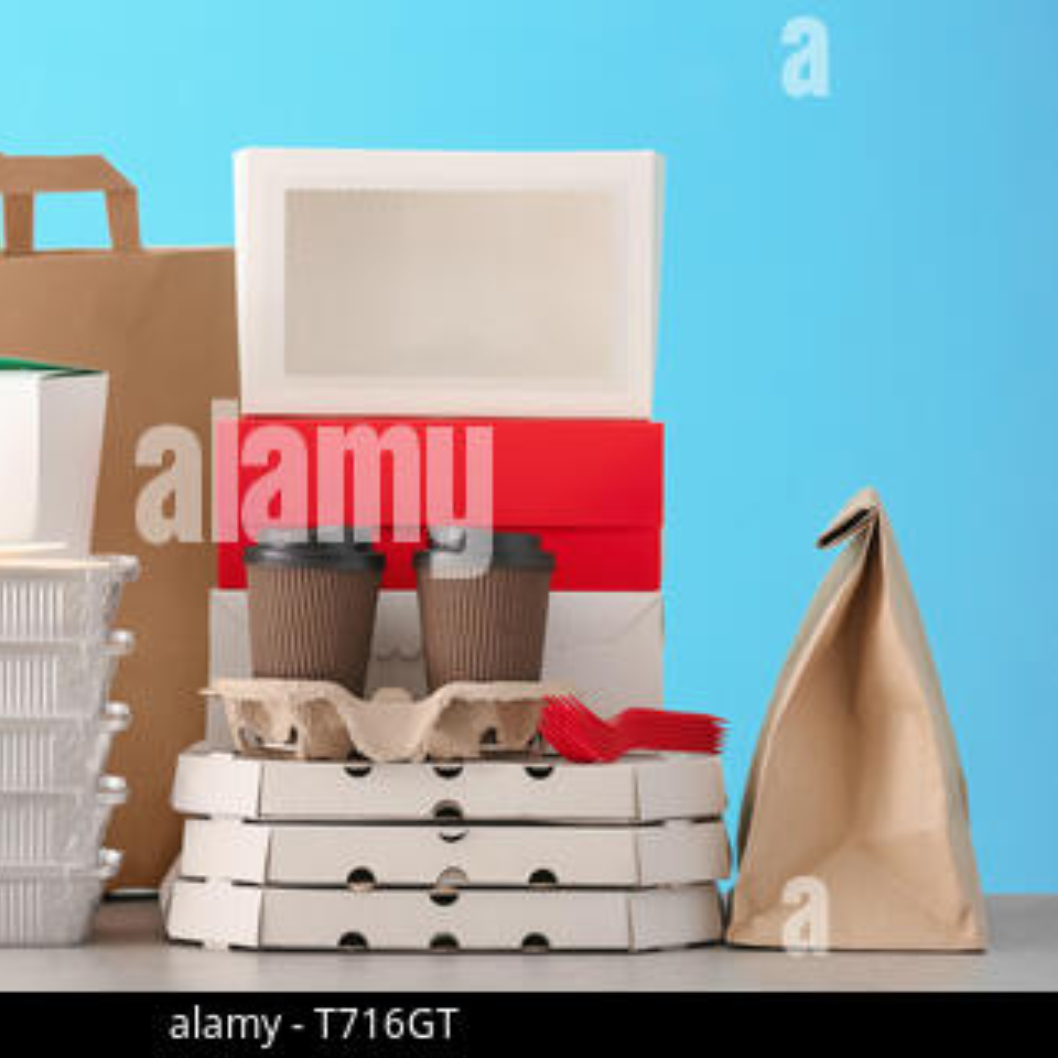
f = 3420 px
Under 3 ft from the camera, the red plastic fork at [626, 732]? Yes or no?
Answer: No.
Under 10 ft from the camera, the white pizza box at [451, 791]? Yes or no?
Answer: Yes.
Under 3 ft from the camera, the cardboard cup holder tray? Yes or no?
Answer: No.
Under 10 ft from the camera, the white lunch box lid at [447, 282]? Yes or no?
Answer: Yes.
